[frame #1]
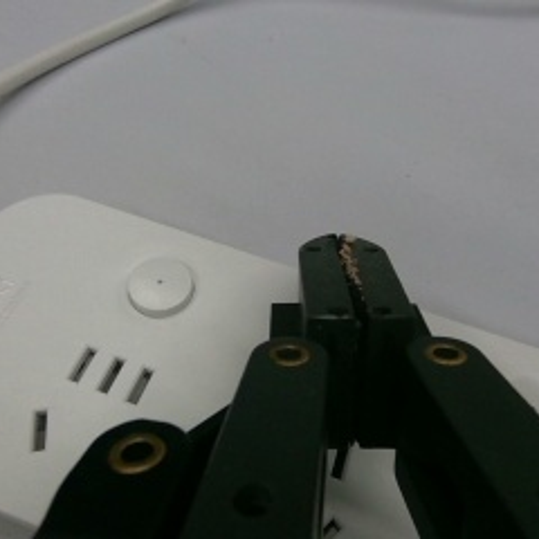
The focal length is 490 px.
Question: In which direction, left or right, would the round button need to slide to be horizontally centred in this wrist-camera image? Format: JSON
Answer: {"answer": "right"}

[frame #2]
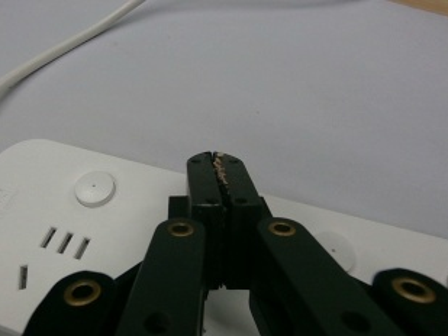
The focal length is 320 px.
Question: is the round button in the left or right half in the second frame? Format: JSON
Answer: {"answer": "left"}

